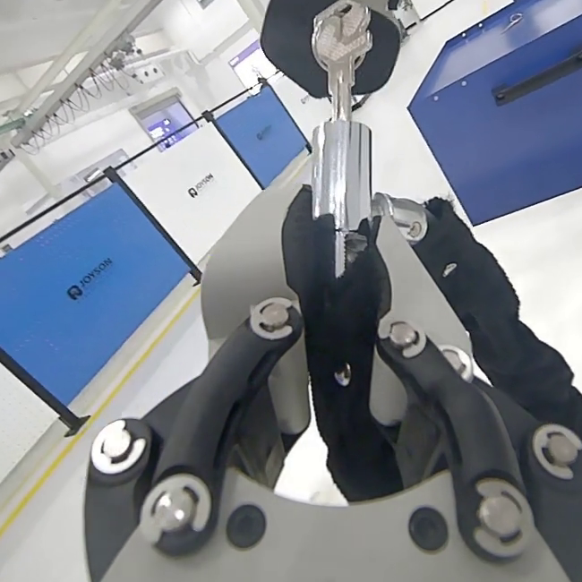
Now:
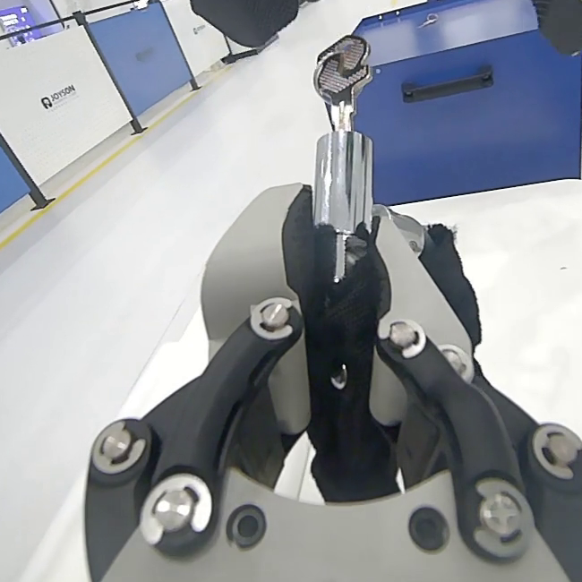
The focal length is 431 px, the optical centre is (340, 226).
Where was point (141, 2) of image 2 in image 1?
[255, 88]
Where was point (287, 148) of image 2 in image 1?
[404, 185]
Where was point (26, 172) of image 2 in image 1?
[185, 254]
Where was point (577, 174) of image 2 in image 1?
out of view
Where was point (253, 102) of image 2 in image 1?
hidden
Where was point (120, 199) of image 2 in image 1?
hidden
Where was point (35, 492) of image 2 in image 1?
hidden
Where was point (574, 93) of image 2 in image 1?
out of view
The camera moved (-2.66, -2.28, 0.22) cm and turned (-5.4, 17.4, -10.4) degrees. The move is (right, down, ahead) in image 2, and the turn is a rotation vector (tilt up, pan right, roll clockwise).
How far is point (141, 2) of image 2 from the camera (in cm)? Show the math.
Same point in image 1: (255, 88)
Lens distortion: too large to triangulate
Estimated depth ≈ 475.0 cm
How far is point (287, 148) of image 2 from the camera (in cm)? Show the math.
Same point in image 1: (404, 185)
Lens distortion: small
Corrected for the turn = (404, 185) rotated by (5.4, -17.4, 10.4) degrees = (283, 144)
Disparity in x = 283 - 287 = -4 px, too small to triangulate
Estimated depth ≈ 281.1 cm
